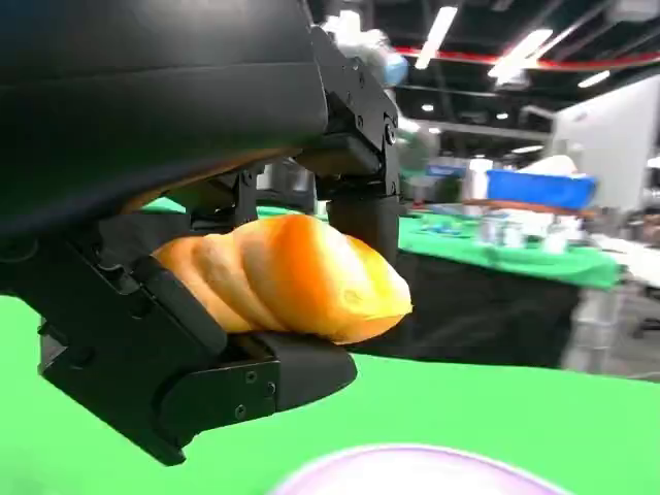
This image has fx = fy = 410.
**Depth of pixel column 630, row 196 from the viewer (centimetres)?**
106.5 centimetres

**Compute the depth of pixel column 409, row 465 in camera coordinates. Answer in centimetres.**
24.6 centimetres

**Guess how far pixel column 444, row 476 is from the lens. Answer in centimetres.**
24.3 centimetres

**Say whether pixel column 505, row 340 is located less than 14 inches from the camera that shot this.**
no

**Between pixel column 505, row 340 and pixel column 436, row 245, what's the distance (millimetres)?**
254 millimetres

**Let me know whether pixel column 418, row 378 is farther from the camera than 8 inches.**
yes

